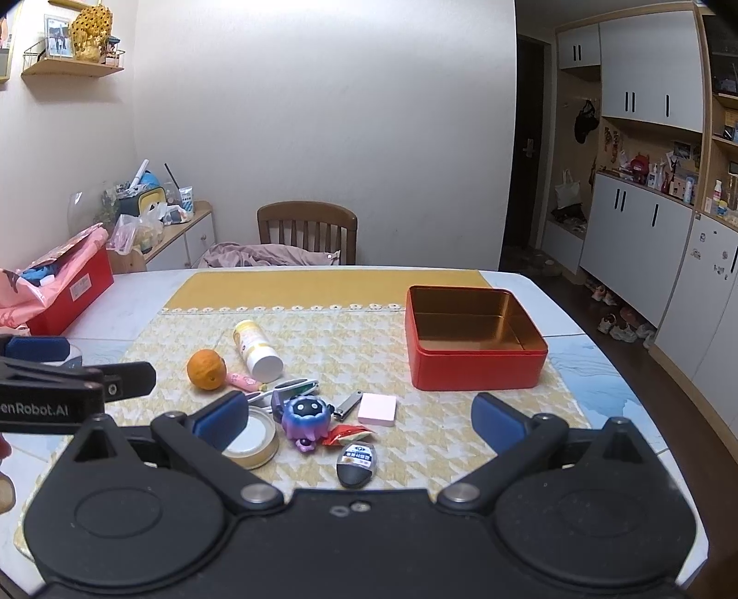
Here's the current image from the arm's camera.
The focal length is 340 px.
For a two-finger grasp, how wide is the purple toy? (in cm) 5
